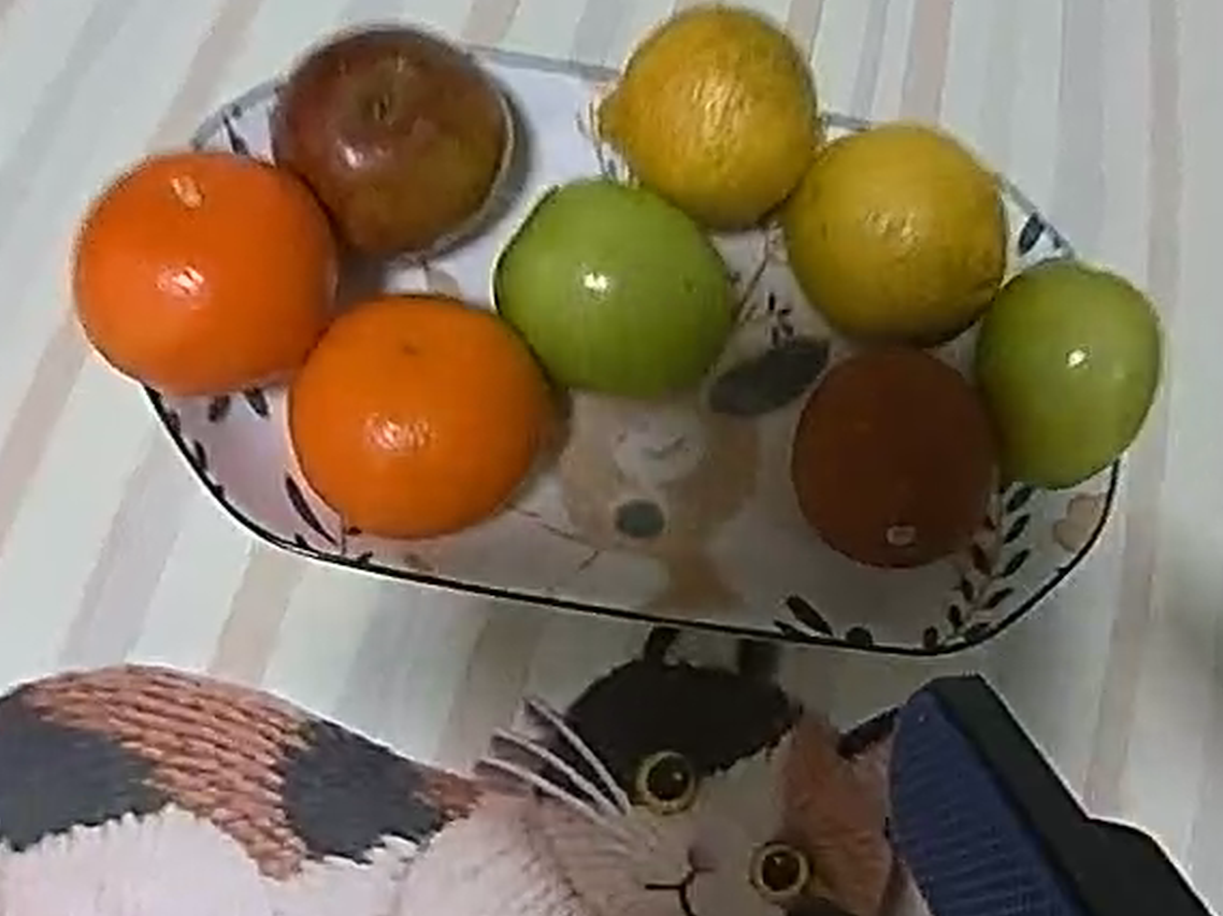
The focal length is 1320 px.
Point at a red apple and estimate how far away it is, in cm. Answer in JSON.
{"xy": [392, 121], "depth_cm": 33.2}
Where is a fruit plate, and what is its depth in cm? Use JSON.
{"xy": [654, 510], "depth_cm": 34.9}
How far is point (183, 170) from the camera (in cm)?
31.2
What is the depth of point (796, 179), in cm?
34.7
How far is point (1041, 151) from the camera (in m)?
0.415
